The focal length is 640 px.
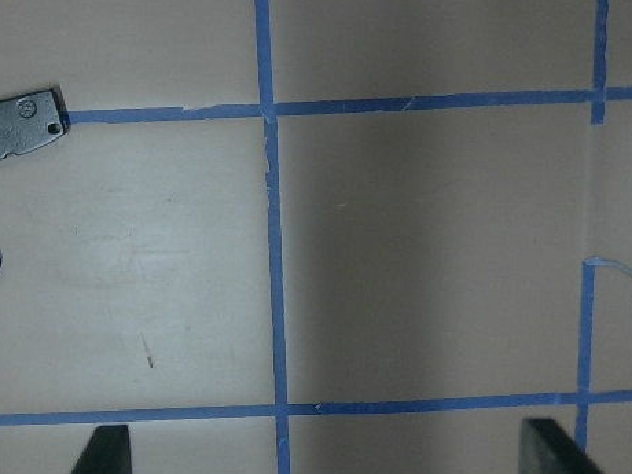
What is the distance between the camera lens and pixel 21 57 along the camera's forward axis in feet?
1.462

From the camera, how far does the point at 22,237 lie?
476 millimetres

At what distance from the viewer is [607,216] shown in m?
0.500

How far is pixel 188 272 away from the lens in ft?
1.608

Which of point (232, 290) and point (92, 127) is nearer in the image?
point (92, 127)

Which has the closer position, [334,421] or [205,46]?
[205,46]

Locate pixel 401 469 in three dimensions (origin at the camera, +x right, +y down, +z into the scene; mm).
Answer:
(70, 190, 538)

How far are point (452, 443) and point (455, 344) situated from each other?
85 mm

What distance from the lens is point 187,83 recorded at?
458mm

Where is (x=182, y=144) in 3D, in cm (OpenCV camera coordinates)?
(-10.0, -6.9, 46.8)

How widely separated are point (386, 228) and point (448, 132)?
0.085 m

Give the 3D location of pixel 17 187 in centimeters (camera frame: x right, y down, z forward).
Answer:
(-22.6, -3.7, 46.7)

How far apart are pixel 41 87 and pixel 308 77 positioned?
19.6cm

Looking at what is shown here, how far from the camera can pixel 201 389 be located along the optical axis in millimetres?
512

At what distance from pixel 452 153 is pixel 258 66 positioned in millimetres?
158

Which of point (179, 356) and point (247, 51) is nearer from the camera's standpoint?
point (247, 51)

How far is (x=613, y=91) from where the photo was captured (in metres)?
0.479

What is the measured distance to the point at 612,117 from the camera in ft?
1.585

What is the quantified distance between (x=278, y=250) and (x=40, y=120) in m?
0.200

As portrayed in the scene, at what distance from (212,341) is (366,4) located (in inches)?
11.04

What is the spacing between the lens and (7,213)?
1.545ft
